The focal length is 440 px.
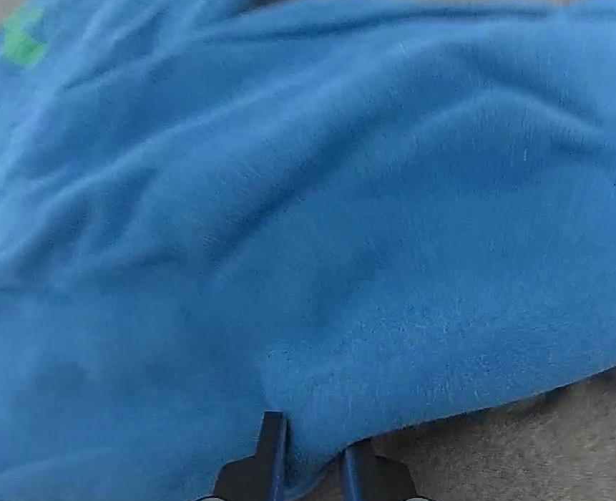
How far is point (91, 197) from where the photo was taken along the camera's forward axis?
0.140 metres

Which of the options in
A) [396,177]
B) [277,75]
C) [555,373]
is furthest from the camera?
[277,75]

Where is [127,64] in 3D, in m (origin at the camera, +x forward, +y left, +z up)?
(0.157, 0.071, 0.076)

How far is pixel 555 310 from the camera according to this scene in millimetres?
107

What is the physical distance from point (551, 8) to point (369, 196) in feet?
0.361

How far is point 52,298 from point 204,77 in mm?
98

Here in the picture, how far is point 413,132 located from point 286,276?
0.056m

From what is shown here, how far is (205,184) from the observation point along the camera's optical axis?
0.131 metres

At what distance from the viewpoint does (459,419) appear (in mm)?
116

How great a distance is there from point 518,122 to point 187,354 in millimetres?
122

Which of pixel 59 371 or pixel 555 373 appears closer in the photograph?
pixel 555 373

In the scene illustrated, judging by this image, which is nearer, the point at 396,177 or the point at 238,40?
the point at 396,177

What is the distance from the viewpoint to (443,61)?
121 millimetres

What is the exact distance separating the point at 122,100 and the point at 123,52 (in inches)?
1.62

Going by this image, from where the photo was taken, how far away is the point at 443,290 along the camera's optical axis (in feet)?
0.390

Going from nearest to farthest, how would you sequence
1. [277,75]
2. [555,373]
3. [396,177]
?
1. [555,373]
2. [396,177]
3. [277,75]

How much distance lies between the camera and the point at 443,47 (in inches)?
4.79

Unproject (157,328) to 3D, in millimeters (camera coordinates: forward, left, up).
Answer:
(136, 49, -24)

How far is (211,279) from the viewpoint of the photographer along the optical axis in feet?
0.444

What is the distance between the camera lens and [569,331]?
105 millimetres

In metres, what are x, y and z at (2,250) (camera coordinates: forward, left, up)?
(0.151, 0.125, 0.004)

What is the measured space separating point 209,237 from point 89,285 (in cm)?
5.0
